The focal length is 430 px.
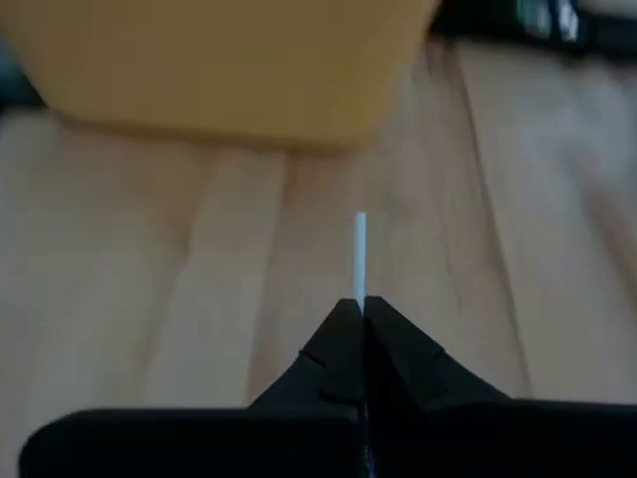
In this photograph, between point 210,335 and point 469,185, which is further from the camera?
point 469,185

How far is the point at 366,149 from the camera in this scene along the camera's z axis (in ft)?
1.009

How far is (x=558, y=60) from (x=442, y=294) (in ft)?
1.007

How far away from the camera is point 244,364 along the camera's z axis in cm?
20.5

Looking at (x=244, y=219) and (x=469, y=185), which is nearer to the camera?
(x=244, y=219)

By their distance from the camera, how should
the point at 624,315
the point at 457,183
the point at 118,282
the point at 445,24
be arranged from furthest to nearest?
the point at 445,24
the point at 457,183
the point at 624,315
the point at 118,282

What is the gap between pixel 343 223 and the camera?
0.264 metres

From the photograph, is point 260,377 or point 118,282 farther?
point 118,282

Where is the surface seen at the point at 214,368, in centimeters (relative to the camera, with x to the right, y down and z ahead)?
(-4.9, 6.1, 20.2)

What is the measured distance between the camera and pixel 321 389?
6.2 cm

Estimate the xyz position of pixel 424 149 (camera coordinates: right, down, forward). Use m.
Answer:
(0.076, -0.065, 0.314)

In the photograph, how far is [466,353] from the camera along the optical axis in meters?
0.221

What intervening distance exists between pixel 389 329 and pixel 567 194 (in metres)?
0.273

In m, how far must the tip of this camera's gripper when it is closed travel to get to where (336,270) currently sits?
0.133

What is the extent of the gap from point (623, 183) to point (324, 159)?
217mm

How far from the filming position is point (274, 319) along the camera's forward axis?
220 mm

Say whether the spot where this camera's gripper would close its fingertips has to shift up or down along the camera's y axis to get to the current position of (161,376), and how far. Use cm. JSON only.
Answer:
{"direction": "down", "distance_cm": 4.5}

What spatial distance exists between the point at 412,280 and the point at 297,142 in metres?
0.119

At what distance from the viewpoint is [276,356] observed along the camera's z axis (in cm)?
20.9

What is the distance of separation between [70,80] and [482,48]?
1.162 feet

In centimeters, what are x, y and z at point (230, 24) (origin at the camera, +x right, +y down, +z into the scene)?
(-4.5, -10.8, 21.6)

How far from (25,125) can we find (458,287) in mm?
300

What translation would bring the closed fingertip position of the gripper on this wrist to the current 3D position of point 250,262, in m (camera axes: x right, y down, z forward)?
(-0.046, -0.006, 0.131)

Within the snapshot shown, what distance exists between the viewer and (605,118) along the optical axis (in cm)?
36.2

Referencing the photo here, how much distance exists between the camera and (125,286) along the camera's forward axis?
22.3cm

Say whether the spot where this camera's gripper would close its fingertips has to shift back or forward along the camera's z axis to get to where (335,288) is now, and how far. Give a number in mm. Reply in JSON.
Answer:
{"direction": "forward", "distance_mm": 126}

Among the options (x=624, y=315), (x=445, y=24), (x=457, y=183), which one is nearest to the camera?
(x=624, y=315)
